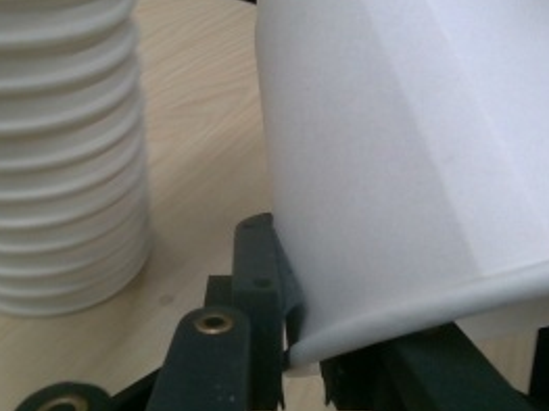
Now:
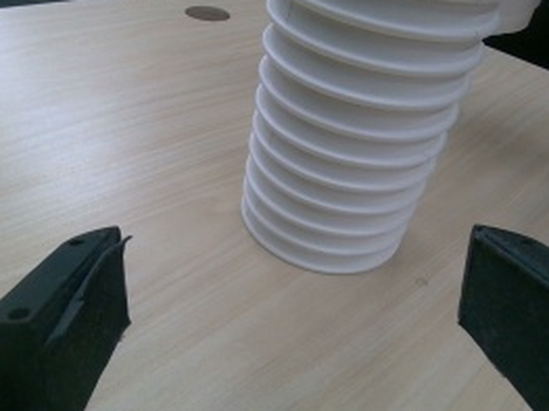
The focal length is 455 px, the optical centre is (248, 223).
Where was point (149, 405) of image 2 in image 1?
out of view
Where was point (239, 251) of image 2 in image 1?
out of view
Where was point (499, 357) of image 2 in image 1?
on the gripper
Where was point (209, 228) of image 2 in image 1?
out of view
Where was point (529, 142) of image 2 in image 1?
hidden
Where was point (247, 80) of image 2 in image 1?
hidden
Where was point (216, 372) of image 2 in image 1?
out of view
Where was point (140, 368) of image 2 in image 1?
out of view
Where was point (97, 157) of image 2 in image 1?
out of view
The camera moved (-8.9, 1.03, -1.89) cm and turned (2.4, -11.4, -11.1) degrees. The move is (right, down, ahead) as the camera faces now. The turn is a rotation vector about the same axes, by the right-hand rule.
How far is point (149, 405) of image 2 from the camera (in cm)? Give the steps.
Same point in image 1: out of view, so can't triangulate
Depth by eye ≈ 16.3 cm
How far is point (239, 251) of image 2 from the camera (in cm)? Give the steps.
Same point in image 1: out of view, so can't triangulate
Depth by eye ≈ 22.6 cm
